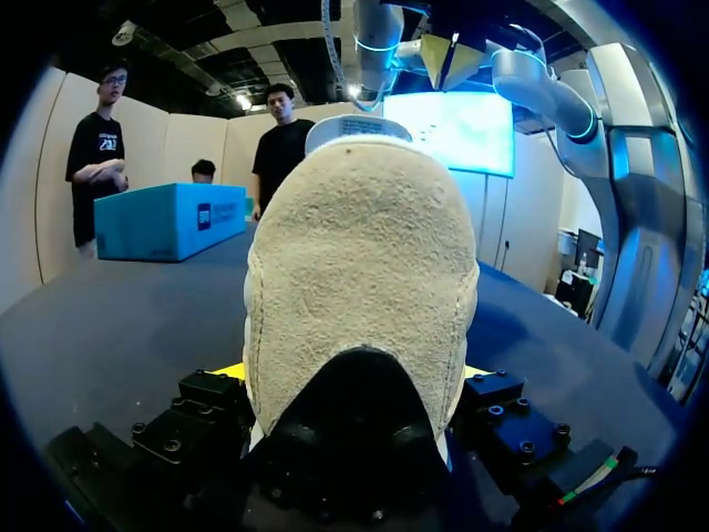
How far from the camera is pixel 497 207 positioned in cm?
200.7

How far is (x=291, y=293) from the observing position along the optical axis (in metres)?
0.066

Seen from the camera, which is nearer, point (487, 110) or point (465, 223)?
point (465, 223)

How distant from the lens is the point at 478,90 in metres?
1.140

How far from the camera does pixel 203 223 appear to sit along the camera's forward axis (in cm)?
40.8

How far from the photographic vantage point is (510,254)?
211.4 centimetres

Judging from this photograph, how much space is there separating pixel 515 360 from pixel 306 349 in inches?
7.40

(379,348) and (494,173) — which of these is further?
(494,173)

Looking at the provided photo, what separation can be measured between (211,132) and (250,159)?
647 millimetres

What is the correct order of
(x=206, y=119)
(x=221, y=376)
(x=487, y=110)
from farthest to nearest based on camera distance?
(x=206, y=119), (x=487, y=110), (x=221, y=376)

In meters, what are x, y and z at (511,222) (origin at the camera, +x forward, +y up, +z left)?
(2.022, 0.516, -1.670)

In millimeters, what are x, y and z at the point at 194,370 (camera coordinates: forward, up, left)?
(122, -68, 108)

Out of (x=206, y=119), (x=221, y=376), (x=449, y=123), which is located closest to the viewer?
(x=221, y=376)

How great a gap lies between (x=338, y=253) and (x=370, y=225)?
0.040 ft

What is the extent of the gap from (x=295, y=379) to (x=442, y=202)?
0.070m

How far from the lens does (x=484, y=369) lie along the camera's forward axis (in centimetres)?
14.9

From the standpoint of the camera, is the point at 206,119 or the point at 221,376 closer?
the point at 221,376

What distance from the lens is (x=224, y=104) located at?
2930mm

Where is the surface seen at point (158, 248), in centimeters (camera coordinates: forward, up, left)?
(31.8, 4.1, 35.3)

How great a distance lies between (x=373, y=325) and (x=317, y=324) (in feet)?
0.052

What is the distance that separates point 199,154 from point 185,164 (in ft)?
0.700

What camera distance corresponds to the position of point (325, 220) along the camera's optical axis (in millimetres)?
67

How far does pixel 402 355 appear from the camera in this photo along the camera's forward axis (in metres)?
0.063
